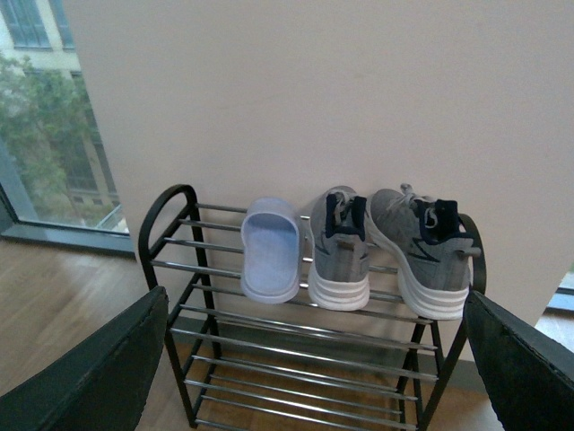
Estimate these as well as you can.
Operator: Distance of the spot at (368,325) from the lens? (in mm) Reply in plain English.
Robot: About 796 mm from the camera.
Operator: Which is closer to the camera if you compare the spot at (517,95) and the spot at (539,277)? Reply in plain English.
Robot: Should be the spot at (517,95).
Operator: Work out how far the spot at (517,95) is from the spot at (539,277). (in mm) Reply in plain English.
Robot: roughly 342 mm
Operator: Please report the distance between the lens and the spot at (556,256). (in mm) Reply in plain English.
Robot: 612 mm or so.
Operator: Tell me the distance from the camera to the spot at (262,39). (in mm) Reply in plain English.
Robot: The spot at (262,39) sits about 508 mm away.
Operator: Guess how far the spot at (203,359) is from the lens. (in mm) Reply in plain English.
Robot: 894 mm.
Operator: What depth does the camera see the spot at (112,383) at? (in mm) Reply in plain English.
Robot: The depth is 73 mm.
Operator: Quick check: how far is the spot at (262,39) from the spot at (112,383)? (in mm) Reply in plain English.
Robot: That's roughly 524 mm.
